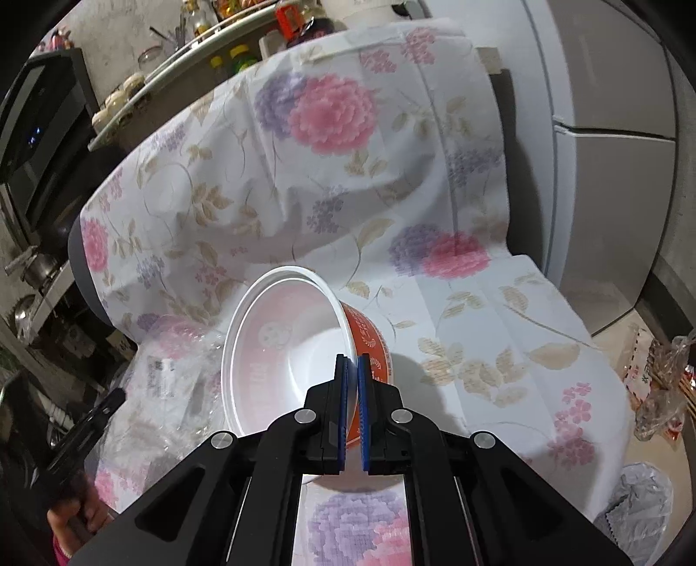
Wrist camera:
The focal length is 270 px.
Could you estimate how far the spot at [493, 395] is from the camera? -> 19.6cm
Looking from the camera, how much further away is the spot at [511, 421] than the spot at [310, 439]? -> 9.9cm
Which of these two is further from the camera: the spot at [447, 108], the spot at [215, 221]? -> the spot at [215, 221]
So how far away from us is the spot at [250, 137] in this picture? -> 27.7cm
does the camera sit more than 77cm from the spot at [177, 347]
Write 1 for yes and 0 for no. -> 0
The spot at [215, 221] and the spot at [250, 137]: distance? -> 12.2cm
